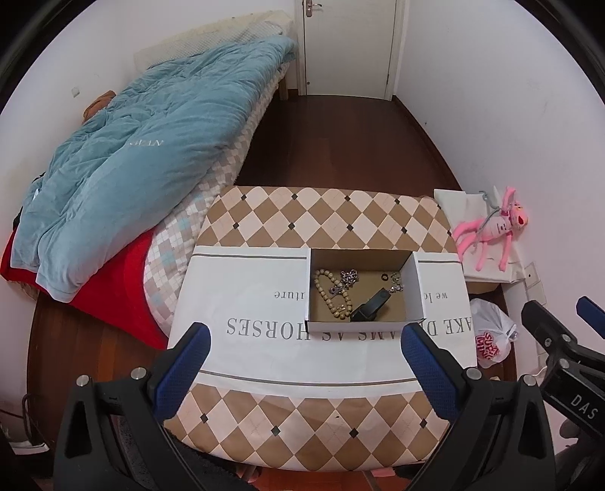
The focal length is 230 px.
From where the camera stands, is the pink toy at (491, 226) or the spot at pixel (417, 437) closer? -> The spot at pixel (417, 437)
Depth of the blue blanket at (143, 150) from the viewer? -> 0.379 m
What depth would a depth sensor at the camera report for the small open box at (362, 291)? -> 0.396 m
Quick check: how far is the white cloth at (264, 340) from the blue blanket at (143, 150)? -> 0.466 m
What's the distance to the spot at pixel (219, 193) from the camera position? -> 0.552 m
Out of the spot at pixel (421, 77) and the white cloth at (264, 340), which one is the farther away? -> The spot at pixel (421, 77)
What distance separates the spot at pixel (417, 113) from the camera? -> 1.419 m
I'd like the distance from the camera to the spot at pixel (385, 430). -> 0.271 m
